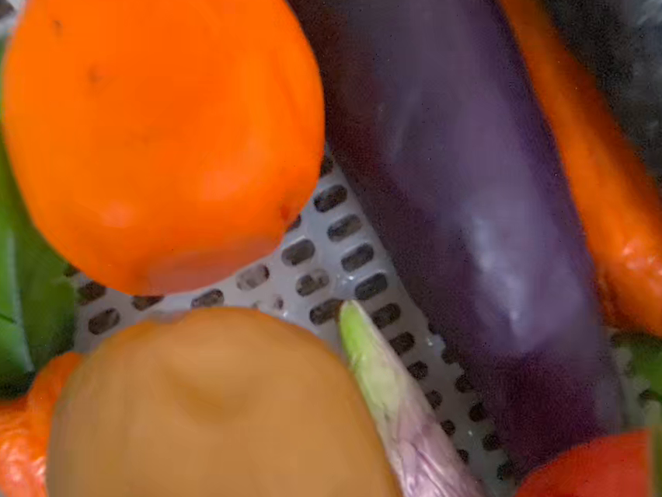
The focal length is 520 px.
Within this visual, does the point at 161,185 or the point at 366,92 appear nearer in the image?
the point at 161,185

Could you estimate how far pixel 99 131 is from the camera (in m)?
0.088

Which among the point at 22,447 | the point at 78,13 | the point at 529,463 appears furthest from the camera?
the point at 529,463

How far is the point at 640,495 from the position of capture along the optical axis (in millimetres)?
100

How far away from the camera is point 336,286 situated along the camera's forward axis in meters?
0.164

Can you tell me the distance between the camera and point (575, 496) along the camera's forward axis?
104 millimetres

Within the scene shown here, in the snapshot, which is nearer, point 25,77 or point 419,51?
point 25,77

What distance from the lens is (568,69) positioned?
140 millimetres

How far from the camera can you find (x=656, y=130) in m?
0.118

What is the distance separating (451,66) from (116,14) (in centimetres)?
7.3

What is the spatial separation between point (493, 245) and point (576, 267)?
2.1cm

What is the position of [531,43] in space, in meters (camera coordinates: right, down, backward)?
(0.048, -0.047, -0.141)

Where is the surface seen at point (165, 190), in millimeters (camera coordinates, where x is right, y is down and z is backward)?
(-30, -10, -90)

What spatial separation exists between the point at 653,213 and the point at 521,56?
4.6 cm

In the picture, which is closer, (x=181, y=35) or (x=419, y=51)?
(x=181, y=35)

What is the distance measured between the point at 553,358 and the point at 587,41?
0.216ft

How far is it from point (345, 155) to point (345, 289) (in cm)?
4.4

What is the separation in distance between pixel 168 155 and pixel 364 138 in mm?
54

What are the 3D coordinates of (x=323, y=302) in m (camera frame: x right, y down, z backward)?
(-0.003, 0.016, -0.164)

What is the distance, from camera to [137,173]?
3.50 inches

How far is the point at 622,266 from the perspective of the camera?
140mm

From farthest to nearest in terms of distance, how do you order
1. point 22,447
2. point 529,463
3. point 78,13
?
point 529,463, point 22,447, point 78,13

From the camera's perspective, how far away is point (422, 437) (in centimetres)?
13.8
